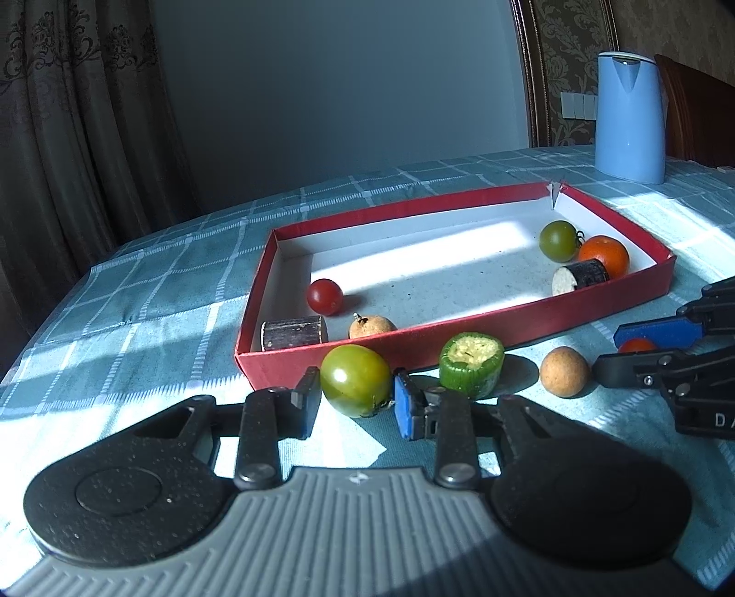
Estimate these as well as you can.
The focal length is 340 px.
Ranking the orange and the green tomato at (355, 386) by depth, the farther comes out as the orange.
Ranking the red cherry tomato at (325, 296) and the tan longan by depth, the farther comes out as the red cherry tomato.
The red cherry tomato at (325, 296) is roughly 2.6 centimetres across.
